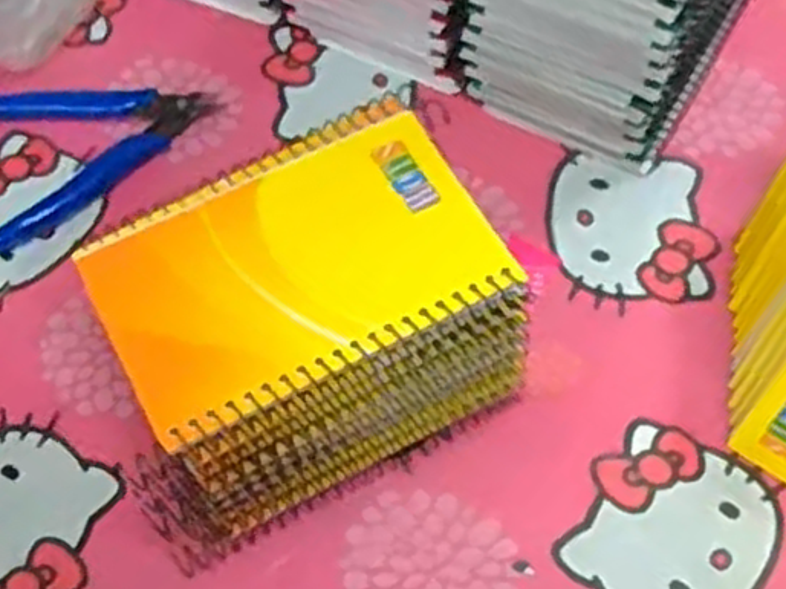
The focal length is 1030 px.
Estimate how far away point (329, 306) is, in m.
0.340
